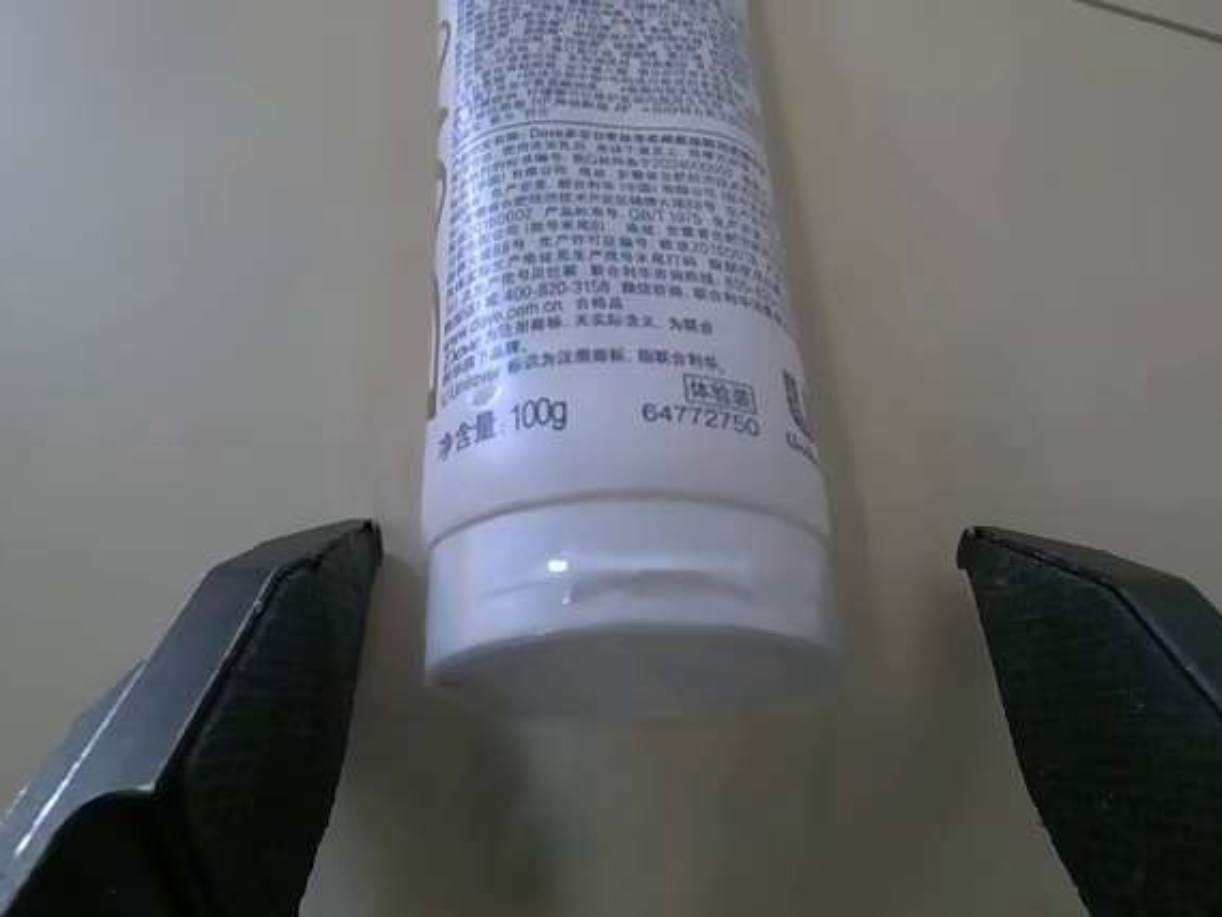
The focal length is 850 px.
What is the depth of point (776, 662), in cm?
8.6
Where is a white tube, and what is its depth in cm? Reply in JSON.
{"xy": [628, 527], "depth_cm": 8.0}
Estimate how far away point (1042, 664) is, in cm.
8.2
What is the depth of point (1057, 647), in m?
0.08
